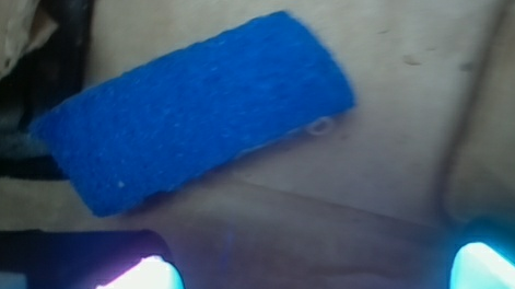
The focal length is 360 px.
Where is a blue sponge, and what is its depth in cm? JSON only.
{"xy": [195, 113], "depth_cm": 7.6}
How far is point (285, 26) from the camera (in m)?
0.078
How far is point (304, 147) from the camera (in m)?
0.097
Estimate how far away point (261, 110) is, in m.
0.078
